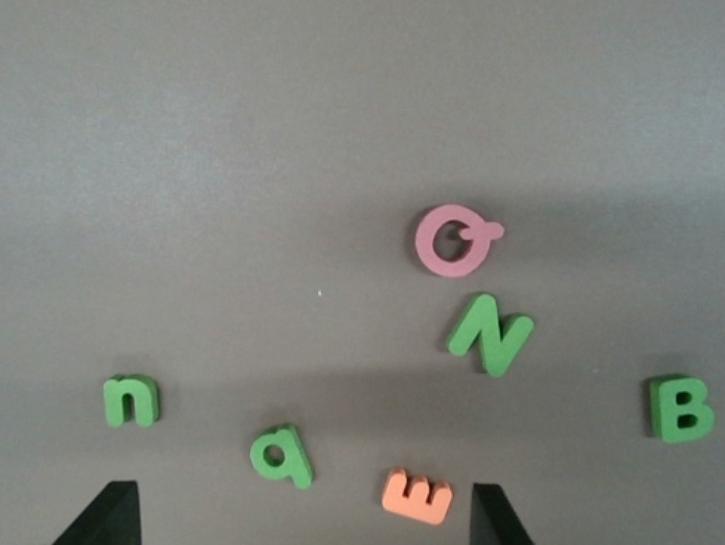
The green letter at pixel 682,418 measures 1.0 in across.
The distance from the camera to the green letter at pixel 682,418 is 10.9 in.
